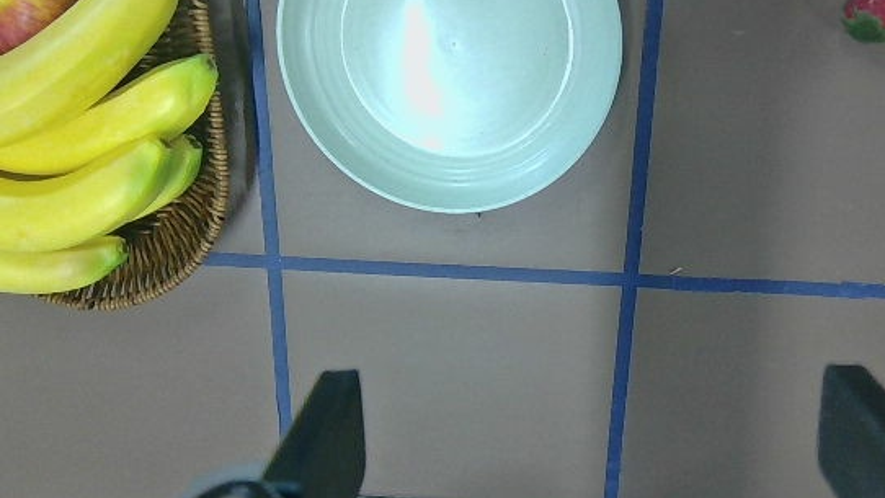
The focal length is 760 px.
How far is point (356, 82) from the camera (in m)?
0.46
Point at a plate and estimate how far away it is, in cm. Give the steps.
Pixel: (449, 36)
Edges: (276, 37), (621, 37)
Span in pixels = 621 - 276 = 345 px
True span ≈ 19.6 cm
Distance from the camera = focal length · true span / span in pixels = 760 · 19.6 / 345 = 43.2 cm
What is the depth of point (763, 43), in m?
0.45
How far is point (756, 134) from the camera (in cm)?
46.8
